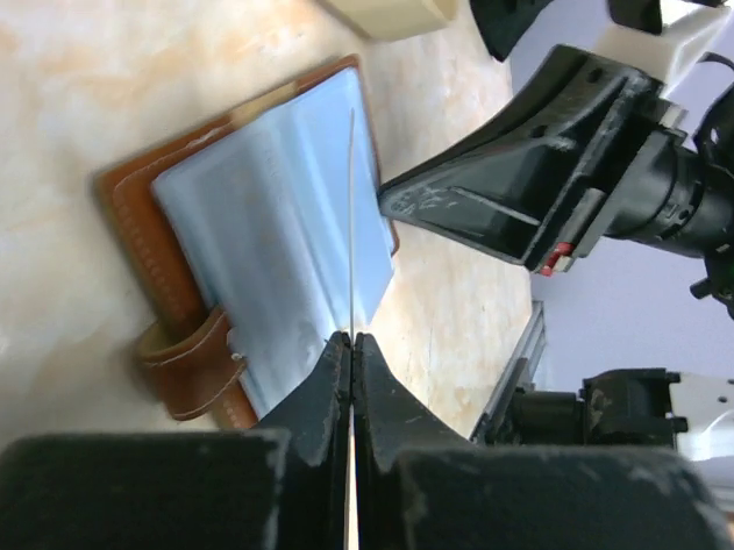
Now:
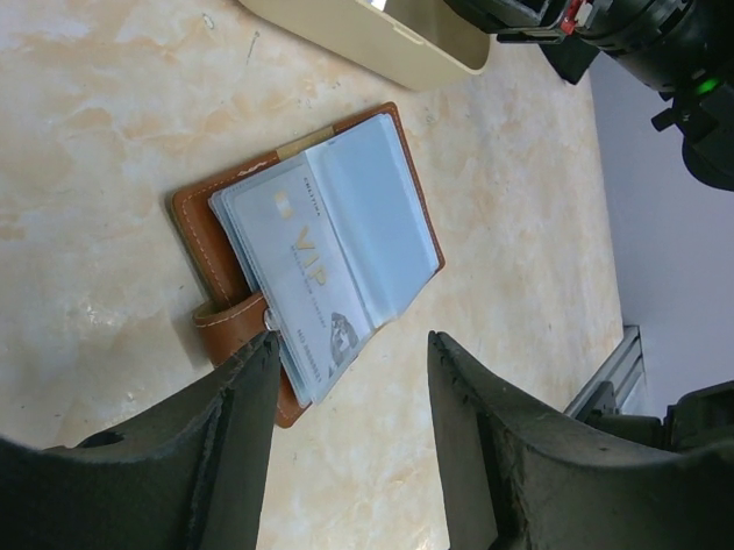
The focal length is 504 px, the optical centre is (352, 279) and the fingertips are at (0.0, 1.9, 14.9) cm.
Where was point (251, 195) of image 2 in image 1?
[206, 176]
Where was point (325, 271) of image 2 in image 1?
[290, 269]
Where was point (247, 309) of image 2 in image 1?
[210, 335]
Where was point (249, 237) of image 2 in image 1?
[204, 235]
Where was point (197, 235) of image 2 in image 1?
[139, 232]
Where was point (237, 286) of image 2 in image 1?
[194, 299]
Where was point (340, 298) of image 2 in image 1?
[305, 298]
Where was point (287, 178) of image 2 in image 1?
[247, 150]
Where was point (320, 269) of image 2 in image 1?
[285, 267]
